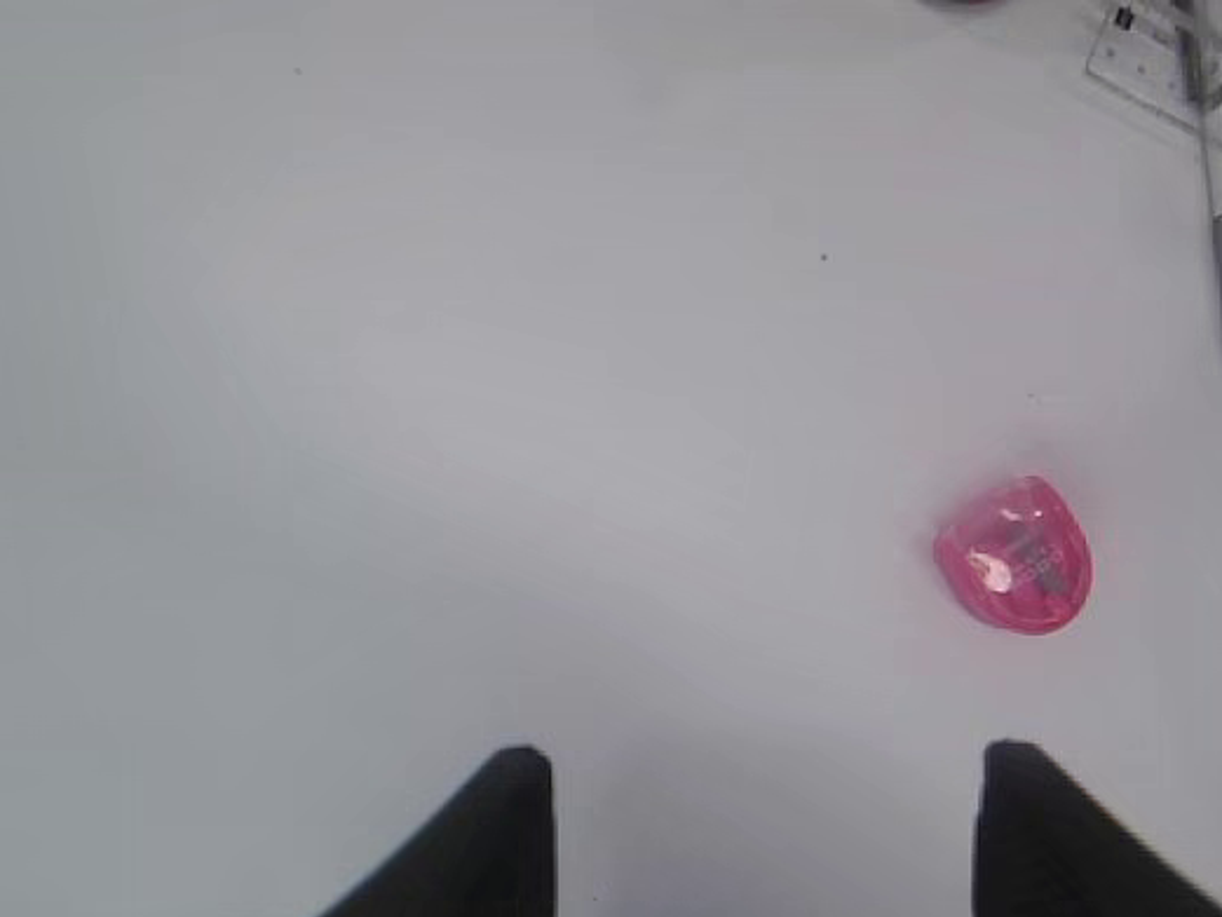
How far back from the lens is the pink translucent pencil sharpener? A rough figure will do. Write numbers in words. Twelve inches.
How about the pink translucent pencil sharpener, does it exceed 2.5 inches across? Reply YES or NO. NO.
